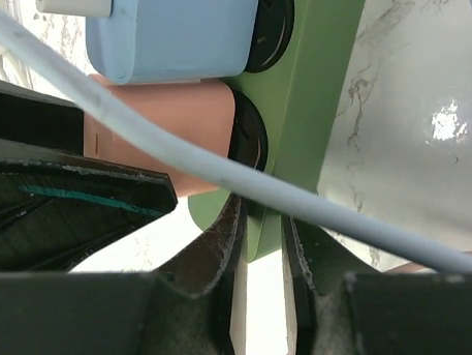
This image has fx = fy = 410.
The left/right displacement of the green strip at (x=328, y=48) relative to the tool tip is 20 mm to the right.
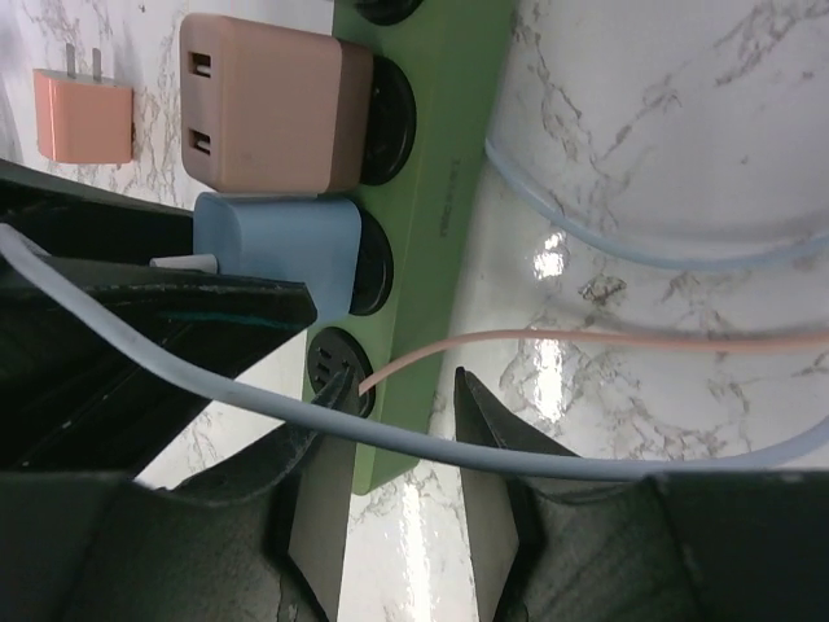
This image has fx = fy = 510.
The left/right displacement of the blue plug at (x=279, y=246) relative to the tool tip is 34 mm to the left.
